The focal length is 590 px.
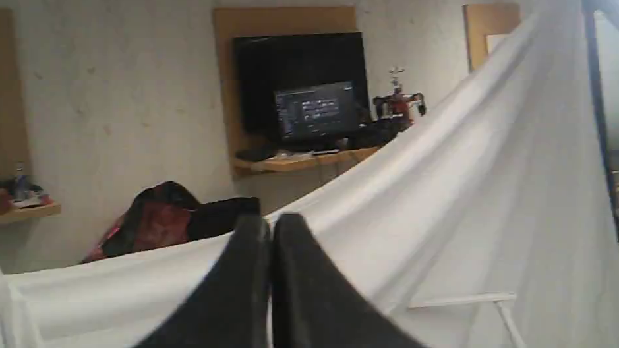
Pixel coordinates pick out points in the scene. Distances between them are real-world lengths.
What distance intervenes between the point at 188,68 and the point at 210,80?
17.7 cm

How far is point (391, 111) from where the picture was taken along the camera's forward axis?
4.81m

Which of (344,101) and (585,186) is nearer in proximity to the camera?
(585,186)

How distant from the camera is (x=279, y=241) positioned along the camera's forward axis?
0.10 metres

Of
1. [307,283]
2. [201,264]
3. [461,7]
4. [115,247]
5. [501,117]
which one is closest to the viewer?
[307,283]

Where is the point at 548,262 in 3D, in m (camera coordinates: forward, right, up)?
(1.889, 0.713, -0.260)

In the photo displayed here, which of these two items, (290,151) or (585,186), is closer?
(585,186)

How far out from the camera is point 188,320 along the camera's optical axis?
3.09 inches

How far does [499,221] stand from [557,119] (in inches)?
14.75

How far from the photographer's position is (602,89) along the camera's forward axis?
1.90 m

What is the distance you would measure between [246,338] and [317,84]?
14.385ft

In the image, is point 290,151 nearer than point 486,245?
No

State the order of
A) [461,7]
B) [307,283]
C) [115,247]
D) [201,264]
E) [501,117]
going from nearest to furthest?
[307,283] → [201,264] → [501,117] → [115,247] → [461,7]

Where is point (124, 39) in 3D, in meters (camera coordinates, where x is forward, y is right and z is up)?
(3.751, -1.205, 0.873)

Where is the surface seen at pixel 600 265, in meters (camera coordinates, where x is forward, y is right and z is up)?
(1.976, 0.901, -0.280)

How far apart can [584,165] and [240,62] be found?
105.22 inches

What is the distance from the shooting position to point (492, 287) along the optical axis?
1749mm

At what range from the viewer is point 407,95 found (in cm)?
500.1

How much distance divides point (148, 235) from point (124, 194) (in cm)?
48.6

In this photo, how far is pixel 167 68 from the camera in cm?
389.9

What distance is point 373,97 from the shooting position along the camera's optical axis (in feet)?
16.00

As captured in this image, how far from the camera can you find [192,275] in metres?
1.12

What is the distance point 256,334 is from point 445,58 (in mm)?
5436
